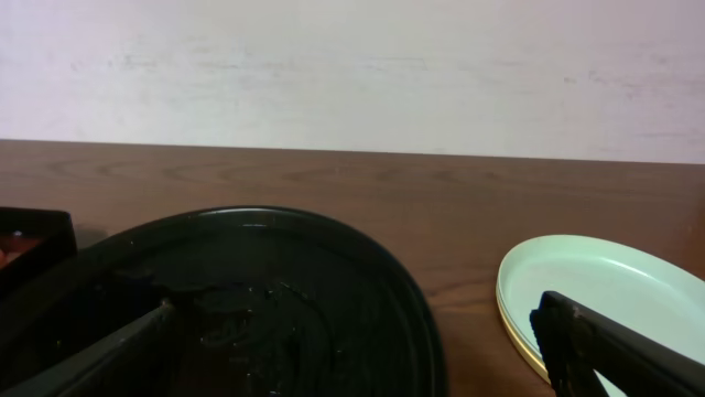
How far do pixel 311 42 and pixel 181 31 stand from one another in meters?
0.198

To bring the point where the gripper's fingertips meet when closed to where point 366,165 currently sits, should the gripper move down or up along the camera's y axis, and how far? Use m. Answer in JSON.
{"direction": "up", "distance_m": 0.085}

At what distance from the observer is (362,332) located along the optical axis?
0.292 meters

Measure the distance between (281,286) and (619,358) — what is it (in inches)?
11.79

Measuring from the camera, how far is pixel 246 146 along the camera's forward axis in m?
0.625

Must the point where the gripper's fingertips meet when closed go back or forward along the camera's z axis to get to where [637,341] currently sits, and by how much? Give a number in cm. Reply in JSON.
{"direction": "back", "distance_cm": 2.9}

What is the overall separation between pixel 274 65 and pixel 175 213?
270 millimetres

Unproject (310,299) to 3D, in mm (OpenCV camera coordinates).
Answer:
(-36, 93, 324)

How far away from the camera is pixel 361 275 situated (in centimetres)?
34.9

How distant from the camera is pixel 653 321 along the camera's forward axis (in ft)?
0.971

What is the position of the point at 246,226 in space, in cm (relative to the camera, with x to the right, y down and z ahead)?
(-11.7, 3.4, 40.6)

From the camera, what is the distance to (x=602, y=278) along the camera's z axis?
33.4 cm

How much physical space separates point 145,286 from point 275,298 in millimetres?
126

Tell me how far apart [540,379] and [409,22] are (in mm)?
463

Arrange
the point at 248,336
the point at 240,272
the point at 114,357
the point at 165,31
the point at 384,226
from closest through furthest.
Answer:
the point at 114,357 → the point at 248,336 → the point at 240,272 → the point at 384,226 → the point at 165,31

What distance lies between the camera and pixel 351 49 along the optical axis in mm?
534

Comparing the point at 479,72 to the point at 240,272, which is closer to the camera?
the point at 240,272

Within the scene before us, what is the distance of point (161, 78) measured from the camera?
0.574 m

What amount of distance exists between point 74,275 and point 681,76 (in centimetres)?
81.5

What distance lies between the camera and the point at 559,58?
0.524 m

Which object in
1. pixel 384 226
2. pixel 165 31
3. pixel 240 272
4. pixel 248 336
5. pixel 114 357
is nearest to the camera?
pixel 114 357

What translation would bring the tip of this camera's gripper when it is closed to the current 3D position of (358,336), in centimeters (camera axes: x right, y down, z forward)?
(0.8, 7.8, 19.3)

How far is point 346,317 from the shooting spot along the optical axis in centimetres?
30.6

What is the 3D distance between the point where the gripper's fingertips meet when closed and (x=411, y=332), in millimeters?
211

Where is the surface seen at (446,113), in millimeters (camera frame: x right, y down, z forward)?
(157, -135, 575)

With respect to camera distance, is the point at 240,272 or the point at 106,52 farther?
the point at 106,52

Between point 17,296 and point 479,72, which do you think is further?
point 479,72
